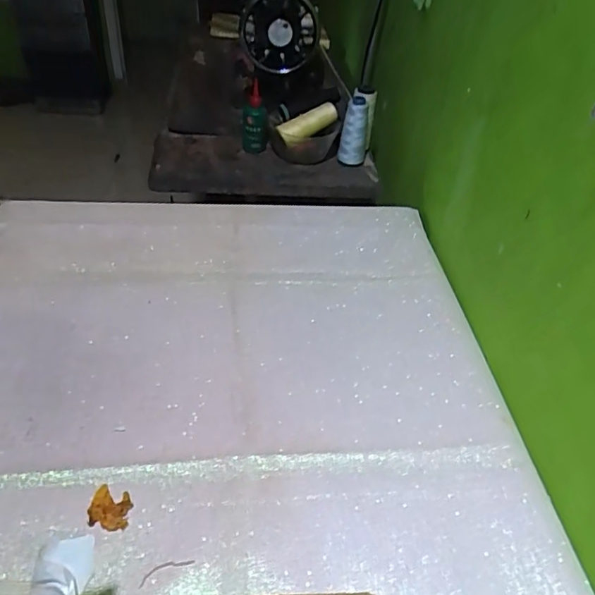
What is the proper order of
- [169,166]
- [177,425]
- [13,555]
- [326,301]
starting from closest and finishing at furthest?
[13,555], [177,425], [326,301], [169,166]

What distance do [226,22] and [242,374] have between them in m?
1.189

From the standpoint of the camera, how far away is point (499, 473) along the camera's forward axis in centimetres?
49.5

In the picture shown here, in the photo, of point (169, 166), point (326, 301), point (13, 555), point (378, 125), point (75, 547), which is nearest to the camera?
point (75, 547)

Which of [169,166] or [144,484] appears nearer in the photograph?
[144,484]

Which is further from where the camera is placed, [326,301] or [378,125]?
[378,125]

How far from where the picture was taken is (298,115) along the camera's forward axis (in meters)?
0.885

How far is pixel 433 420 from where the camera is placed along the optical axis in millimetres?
532

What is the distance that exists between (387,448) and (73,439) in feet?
0.971

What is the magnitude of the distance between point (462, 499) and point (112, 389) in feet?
1.166

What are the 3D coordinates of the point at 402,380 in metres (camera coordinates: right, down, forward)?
(0.113, 0.089, 0.569)

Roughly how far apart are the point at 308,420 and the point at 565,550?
0.805 ft

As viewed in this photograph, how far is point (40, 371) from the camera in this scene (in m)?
0.561

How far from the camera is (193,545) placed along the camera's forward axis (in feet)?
1.402

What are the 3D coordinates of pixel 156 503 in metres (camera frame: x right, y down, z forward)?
(-0.121, 0.177, 0.455)

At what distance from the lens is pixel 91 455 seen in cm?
48.3

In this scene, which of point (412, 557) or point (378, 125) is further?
point (378, 125)

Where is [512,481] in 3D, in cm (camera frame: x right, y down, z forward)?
(19.9, 17.0, 48.9)

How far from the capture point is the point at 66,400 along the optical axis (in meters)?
0.531

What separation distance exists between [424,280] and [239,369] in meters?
0.273

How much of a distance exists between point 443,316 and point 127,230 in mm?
436

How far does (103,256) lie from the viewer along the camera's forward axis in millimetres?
715

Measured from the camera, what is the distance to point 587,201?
0.433 metres
